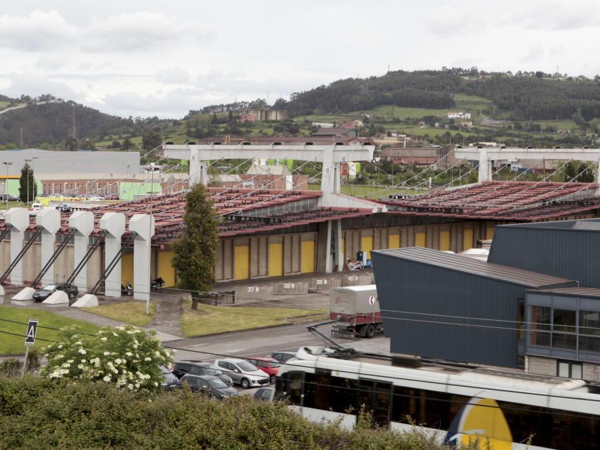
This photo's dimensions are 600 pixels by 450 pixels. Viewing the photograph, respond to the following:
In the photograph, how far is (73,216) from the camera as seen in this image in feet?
169

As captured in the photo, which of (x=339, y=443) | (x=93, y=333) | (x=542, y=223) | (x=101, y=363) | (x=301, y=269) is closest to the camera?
(x=339, y=443)

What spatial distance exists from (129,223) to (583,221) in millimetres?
23621

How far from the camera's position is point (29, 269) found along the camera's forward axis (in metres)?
55.1

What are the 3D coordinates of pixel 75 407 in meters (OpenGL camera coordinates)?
(-5.20, -4.22, -21.74)

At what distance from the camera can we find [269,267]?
6135cm

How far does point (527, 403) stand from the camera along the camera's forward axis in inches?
759

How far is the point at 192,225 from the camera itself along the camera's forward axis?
49.4 m

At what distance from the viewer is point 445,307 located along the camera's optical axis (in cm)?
3028

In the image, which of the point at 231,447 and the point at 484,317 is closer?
the point at 231,447

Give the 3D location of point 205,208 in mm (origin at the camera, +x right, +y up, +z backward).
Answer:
(-4948, 874, -49648)

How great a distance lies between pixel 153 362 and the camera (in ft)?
88.2

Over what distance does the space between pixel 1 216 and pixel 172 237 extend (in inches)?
789

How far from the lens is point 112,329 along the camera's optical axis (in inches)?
1083

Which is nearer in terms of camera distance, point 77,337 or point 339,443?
point 339,443

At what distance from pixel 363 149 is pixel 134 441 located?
4349 centimetres

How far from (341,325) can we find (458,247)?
37276 millimetres

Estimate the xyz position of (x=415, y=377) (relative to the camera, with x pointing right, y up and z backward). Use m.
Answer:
(2.52, -3.34, -20.87)

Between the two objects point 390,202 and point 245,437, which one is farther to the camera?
point 390,202

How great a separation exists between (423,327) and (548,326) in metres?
4.07

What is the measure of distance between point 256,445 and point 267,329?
89.2 ft

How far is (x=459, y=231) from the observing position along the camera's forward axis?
78118mm

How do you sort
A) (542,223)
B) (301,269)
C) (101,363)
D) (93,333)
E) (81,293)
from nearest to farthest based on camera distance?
(101,363)
(542,223)
(93,333)
(81,293)
(301,269)
